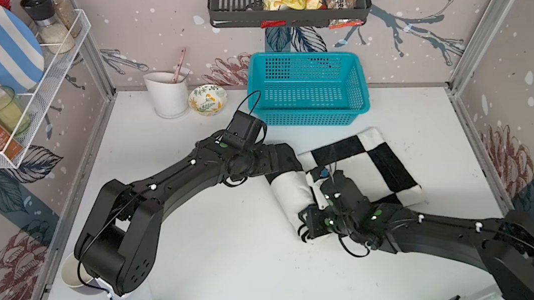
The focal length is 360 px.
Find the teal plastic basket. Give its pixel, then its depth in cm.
(300, 89), 123.2 cm
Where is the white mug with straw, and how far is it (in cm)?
(167, 89), 106.2 cm
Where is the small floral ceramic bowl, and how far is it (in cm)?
(208, 100), 119.0 cm
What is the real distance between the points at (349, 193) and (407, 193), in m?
0.342
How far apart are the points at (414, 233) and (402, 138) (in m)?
0.548
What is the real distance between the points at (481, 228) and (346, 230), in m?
0.268
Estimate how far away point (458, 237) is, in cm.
51.8
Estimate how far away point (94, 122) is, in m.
1.211
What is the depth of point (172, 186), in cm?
54.0
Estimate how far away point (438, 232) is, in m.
0.549
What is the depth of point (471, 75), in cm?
120.3
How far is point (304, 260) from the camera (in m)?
0.871
